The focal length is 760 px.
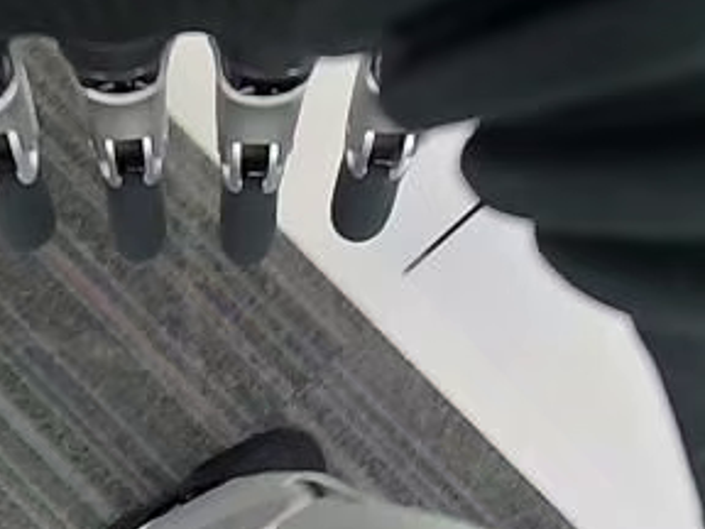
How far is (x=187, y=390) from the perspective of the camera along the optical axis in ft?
1.957

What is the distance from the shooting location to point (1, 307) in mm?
598

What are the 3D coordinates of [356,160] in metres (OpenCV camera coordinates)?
(0.000, -0.018, 0.146)

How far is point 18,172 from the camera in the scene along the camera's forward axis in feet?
0.499

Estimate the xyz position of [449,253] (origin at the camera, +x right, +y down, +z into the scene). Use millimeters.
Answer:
(57, -5, 484)

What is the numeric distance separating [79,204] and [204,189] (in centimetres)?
10.5

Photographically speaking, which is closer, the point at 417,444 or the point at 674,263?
the point at 674,263

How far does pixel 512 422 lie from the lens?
22.37 inches

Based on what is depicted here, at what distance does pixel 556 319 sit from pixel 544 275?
0.109 feet

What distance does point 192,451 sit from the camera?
58.5 cm

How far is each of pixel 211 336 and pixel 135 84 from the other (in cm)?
47.8

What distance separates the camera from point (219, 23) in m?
0.073

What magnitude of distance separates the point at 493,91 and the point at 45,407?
1.940 ft

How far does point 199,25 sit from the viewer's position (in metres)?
0.074

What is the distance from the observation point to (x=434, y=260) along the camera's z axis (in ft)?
1.647

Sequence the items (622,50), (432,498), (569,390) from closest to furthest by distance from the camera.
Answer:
(622,50), (569,390), (432,498)

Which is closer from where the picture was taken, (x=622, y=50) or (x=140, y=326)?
(x=622, y=50)

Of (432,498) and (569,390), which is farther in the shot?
(432,498)

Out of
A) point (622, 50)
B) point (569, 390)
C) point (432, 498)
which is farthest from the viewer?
point (432, 498)

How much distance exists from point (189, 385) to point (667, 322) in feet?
1.849

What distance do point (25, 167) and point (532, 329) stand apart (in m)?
0.370

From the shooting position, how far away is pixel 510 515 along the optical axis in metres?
0.597

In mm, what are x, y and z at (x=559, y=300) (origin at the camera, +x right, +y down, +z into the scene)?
(110, 21, 438)
